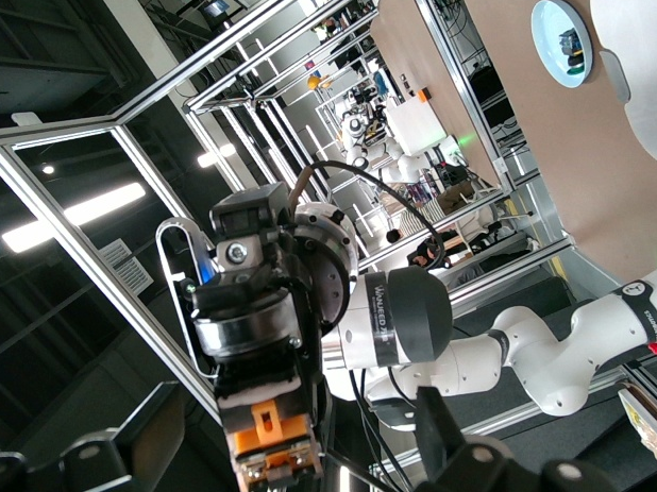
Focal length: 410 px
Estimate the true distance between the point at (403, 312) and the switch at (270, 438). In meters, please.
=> 0.263 m
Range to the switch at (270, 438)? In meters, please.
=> 0.167 m
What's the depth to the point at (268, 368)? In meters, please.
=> 0.164 m
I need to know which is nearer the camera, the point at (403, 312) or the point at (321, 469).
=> The point at (321, 469)
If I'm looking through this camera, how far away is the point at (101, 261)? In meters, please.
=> 1.036 m
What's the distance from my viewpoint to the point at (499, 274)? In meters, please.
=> 1.611 m
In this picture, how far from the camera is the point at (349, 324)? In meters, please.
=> 0.420 m
